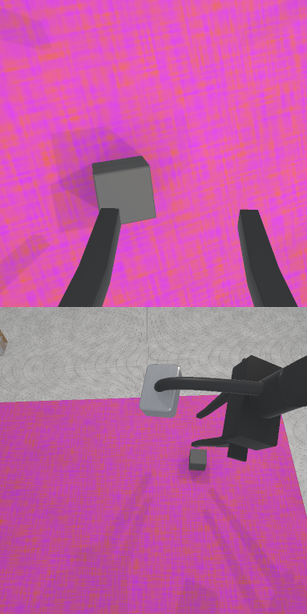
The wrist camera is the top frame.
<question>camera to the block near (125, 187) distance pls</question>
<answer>188 mm</answer>
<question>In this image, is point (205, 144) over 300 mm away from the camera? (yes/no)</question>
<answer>no</answer>
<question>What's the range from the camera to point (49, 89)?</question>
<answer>201 mm</answer>
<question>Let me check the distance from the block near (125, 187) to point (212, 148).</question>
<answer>69 mm</answer>
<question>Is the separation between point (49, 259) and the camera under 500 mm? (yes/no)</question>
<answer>yes</answer>
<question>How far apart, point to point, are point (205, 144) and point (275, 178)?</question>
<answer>59 mm</answer>
